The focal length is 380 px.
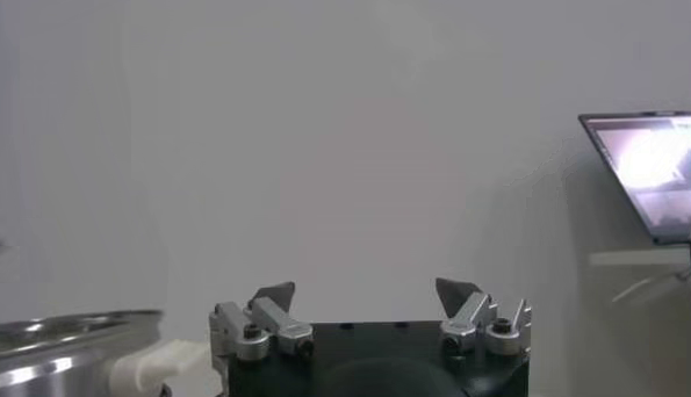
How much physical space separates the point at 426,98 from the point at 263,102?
28.9 cm

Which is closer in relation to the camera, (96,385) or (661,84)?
(96,385)

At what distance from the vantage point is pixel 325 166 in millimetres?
670

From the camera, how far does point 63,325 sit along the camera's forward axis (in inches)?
16.57

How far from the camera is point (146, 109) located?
678mm

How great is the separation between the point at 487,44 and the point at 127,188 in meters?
0.691

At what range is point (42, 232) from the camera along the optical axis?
634 mm

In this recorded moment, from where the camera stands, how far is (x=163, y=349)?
29.1cm

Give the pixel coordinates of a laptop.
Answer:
(662,166)

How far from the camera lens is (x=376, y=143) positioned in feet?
2.181

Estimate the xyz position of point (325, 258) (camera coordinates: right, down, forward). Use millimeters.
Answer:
(-33, 101, 649)

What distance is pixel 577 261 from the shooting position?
66.2 cm

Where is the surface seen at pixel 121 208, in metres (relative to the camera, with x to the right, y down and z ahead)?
(-0.377, 0.017, 0.652)

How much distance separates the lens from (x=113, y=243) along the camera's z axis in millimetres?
643

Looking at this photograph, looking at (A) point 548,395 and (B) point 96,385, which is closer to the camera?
(B) point 96,385

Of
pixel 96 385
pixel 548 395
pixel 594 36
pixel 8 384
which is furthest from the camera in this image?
pixel 594 36

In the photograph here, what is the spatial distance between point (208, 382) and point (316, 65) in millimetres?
563

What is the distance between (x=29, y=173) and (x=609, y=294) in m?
1.018
